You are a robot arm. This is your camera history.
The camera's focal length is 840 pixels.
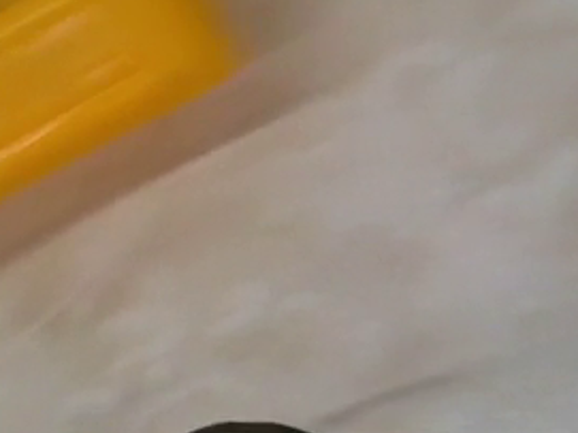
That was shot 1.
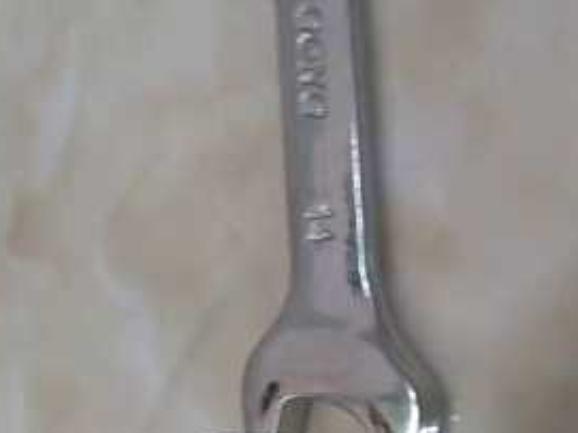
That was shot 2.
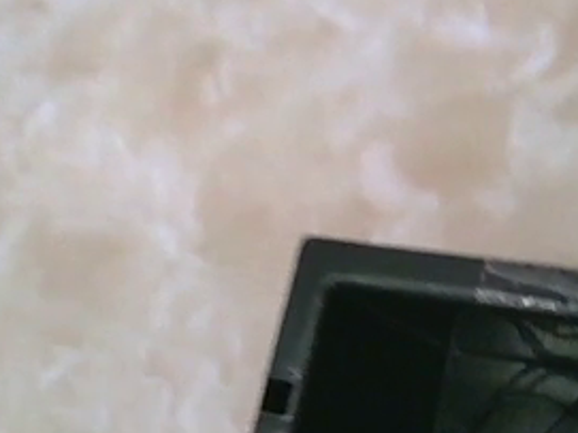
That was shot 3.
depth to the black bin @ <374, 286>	7 inches
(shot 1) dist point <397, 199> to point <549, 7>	2 inches
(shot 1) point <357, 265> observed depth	6 inches
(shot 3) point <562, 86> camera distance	10 inches
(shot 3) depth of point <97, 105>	14 inches
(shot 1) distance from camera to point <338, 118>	7 inches
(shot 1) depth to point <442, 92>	6 inches
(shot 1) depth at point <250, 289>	7 inches
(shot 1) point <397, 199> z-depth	6 inches
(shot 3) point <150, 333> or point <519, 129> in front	point <519, 129>
